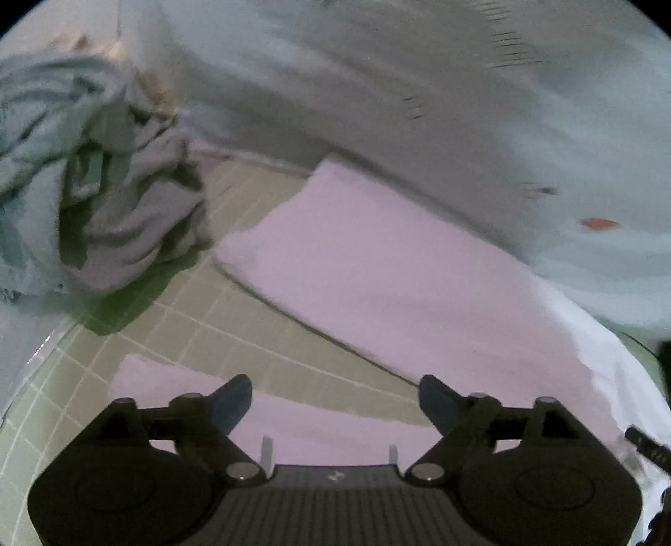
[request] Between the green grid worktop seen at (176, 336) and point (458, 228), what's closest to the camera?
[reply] the green grid worktop seen at (176, 336)
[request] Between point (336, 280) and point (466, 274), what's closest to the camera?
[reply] point (336, 280)
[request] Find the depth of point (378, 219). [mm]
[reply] 409 mm
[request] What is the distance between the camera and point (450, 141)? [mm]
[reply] 359 mm
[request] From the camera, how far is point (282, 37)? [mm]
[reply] 306 mm
